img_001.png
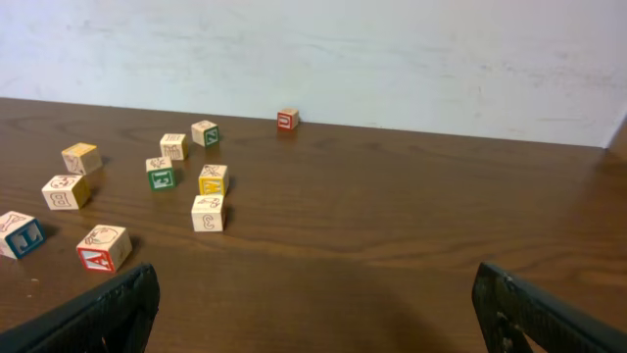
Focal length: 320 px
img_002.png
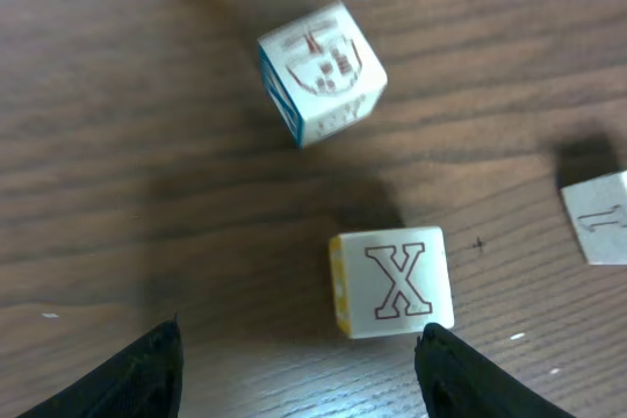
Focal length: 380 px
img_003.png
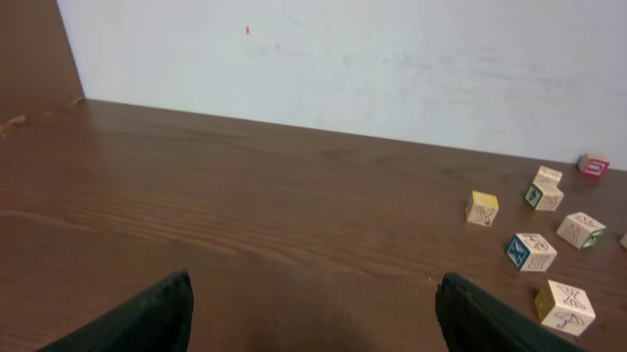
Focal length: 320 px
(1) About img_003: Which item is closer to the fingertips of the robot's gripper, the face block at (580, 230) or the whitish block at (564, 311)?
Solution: whitish block
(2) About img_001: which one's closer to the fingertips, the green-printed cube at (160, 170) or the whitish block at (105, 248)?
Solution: whitish block
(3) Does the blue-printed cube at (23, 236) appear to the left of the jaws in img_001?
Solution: Yes
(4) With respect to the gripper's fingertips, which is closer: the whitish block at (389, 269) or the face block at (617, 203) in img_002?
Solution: whitish block
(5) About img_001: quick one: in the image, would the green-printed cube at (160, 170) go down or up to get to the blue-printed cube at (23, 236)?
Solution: down
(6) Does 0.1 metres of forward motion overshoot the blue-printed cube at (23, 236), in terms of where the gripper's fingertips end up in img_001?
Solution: No
